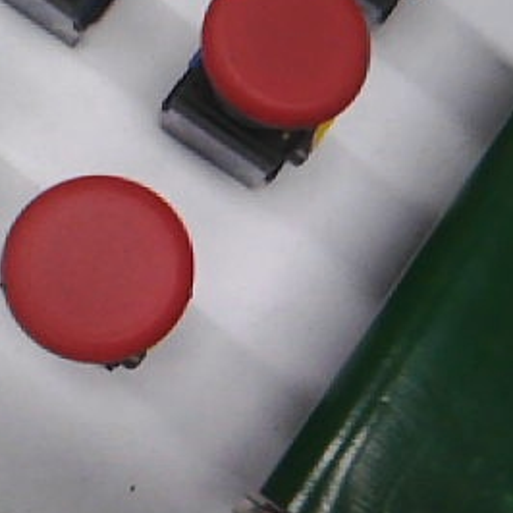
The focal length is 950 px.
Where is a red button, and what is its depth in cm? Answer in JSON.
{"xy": [95, 270], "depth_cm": 19.3}
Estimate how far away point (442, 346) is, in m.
0.21
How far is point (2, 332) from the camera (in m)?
0.26
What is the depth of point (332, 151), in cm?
28.8
